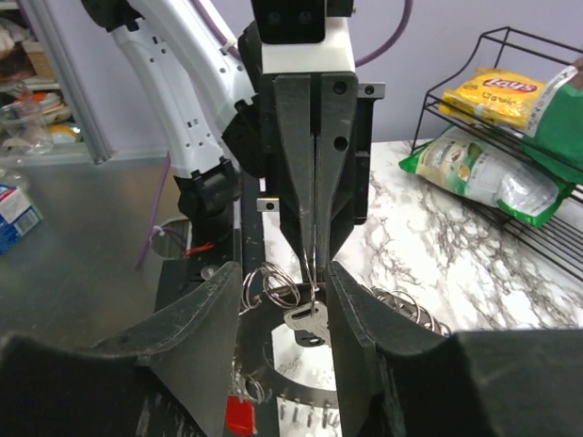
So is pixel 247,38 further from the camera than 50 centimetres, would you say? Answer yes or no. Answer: no
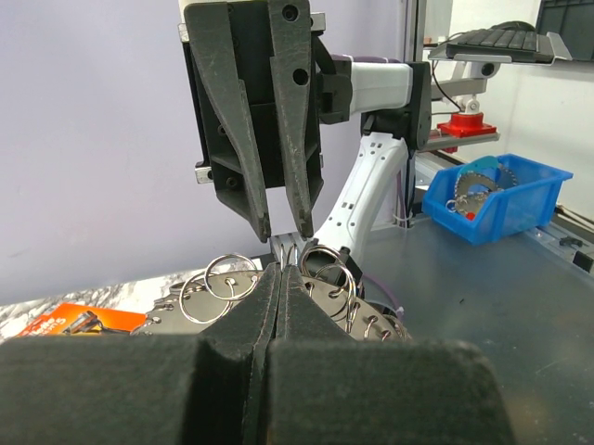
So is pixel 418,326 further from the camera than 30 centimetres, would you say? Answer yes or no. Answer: yes
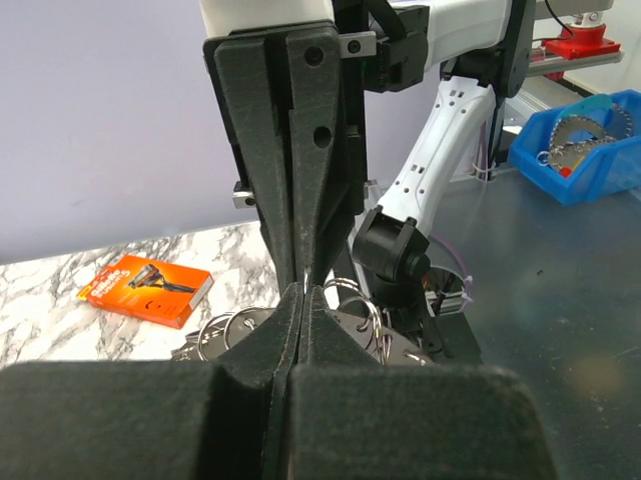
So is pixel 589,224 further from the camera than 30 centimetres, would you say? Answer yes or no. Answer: yes
